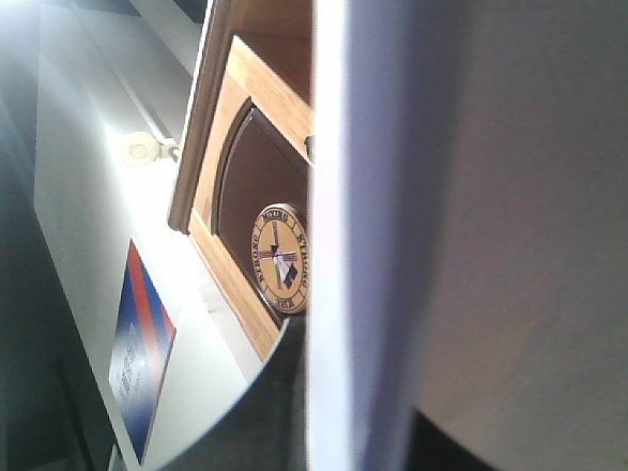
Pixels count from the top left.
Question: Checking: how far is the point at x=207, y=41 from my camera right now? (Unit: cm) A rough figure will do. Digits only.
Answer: 87

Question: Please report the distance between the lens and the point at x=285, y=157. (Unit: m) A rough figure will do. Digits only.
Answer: 0.80

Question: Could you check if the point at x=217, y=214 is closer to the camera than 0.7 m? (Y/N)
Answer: N

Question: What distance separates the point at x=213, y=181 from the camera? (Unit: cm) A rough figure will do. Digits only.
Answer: 104

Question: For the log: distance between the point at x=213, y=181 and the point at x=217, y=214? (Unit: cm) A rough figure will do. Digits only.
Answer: 7

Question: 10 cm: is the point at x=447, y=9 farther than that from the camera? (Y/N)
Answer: Y

